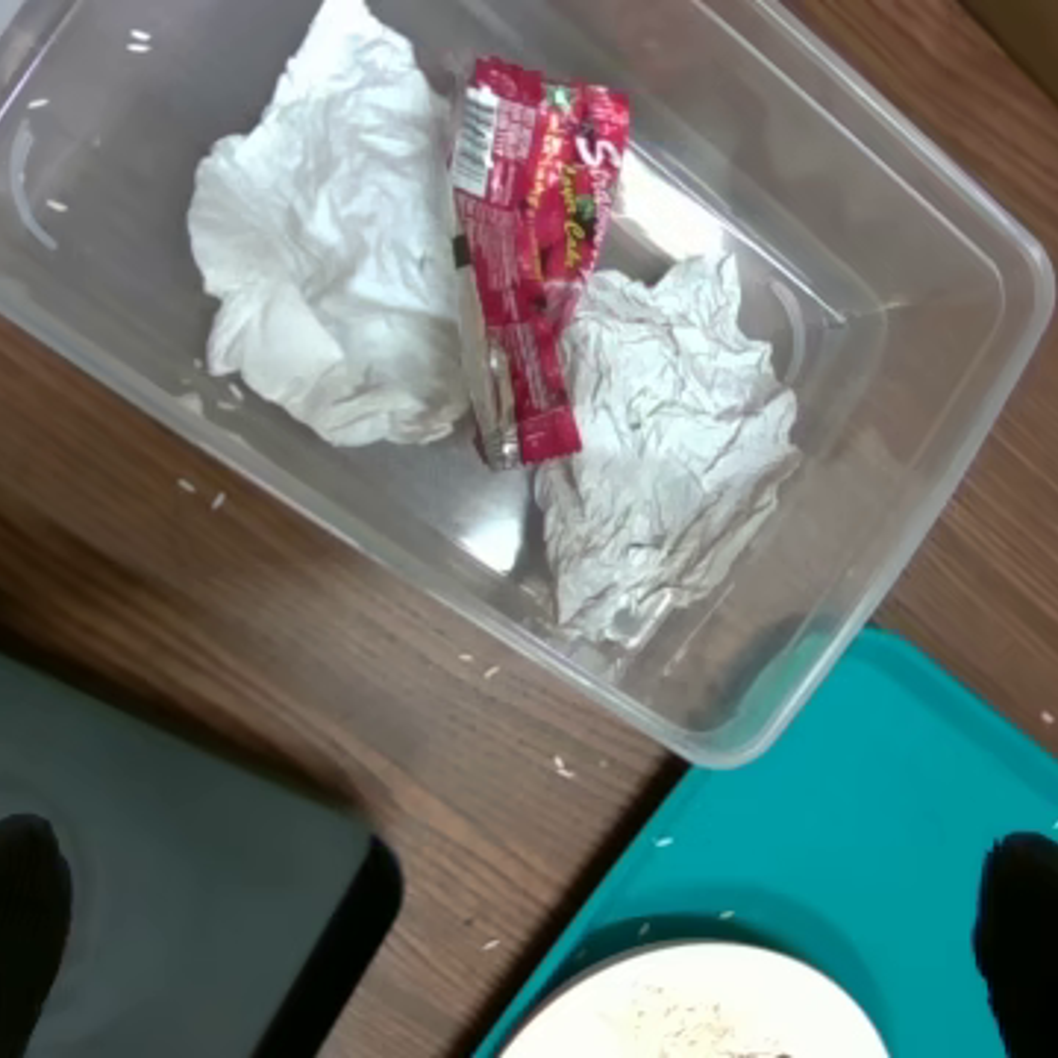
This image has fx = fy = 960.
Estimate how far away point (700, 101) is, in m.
0.327
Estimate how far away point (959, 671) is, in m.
0.412
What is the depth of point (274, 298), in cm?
31.2
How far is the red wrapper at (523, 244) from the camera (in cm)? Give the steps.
Real span ≈ 13.3 cm
Endpoints: (490, 464), (549, 83)
Span in the image = √((549 - 490)² + (464 - 83)²) = 386 px
Distance from the camera = focal length · real span / span in the image = 960 · 13.3 / 386 = 33.1 cm
